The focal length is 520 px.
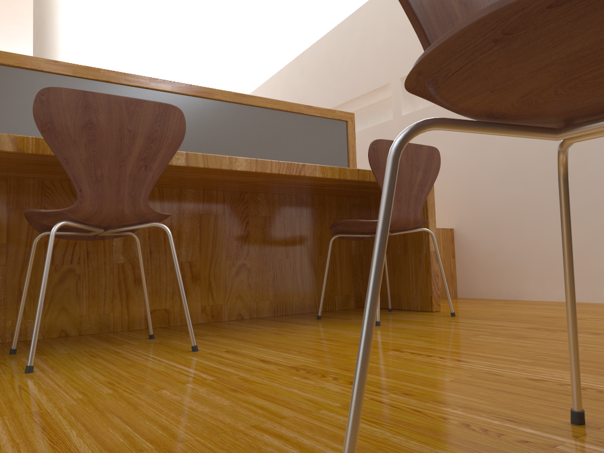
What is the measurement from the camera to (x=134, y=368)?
121 centimetres

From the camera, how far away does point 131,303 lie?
2.00 meters

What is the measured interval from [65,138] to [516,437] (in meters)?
1.18

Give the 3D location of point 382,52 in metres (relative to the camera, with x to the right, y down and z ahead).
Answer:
(0.57, -1.23, 3.69)

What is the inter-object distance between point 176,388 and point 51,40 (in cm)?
454

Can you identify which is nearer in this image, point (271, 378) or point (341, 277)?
point (271, 378)

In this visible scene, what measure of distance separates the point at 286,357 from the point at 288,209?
47.9 inches

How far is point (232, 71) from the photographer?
19.3 feet

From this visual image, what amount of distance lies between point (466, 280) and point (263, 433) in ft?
8.45

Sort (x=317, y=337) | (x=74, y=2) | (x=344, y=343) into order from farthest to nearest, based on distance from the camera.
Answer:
(x=74, y=2) → (x=317, y=337) → (x=344, y=343)

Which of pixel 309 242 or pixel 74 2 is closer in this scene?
pixel 309 242

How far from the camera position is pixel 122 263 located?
6.55 ft

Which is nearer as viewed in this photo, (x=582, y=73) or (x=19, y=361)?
(x=582, y=73)

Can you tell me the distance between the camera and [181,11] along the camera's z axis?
5860 millimetres

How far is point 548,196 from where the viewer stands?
266 centimetres

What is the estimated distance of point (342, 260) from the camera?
8.55 feet

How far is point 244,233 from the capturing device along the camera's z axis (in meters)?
2.30

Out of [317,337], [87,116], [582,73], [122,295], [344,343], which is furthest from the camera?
[122,295]

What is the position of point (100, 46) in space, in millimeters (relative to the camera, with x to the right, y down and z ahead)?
(-2638, -2352, 6849)

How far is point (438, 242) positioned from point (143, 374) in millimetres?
2261

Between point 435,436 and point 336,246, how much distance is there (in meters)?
1.92

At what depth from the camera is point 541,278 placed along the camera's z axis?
2.69 m

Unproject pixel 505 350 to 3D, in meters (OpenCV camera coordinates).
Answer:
(0.50, 0.30, 1.28)
